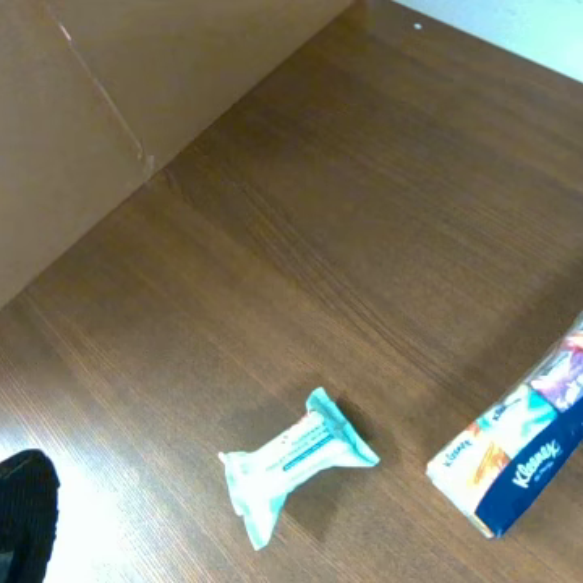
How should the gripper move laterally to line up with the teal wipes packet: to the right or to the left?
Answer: left
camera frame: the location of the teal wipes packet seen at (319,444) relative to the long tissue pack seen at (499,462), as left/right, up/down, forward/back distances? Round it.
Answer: 6 inches left; 0 inches up; 1 inch forward
